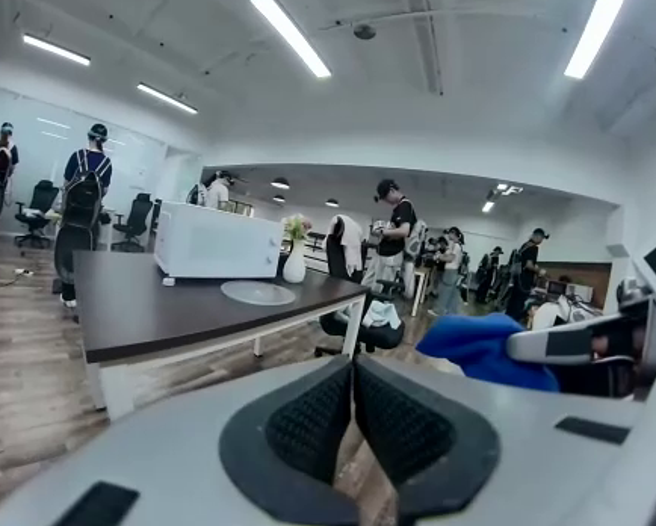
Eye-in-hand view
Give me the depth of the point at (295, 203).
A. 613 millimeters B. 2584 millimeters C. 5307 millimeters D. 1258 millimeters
C
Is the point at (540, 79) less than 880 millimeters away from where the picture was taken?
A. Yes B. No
B
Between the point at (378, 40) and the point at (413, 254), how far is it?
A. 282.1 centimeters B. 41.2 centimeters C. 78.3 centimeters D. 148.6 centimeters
A
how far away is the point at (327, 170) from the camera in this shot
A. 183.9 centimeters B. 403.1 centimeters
B
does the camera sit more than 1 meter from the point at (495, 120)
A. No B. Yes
B
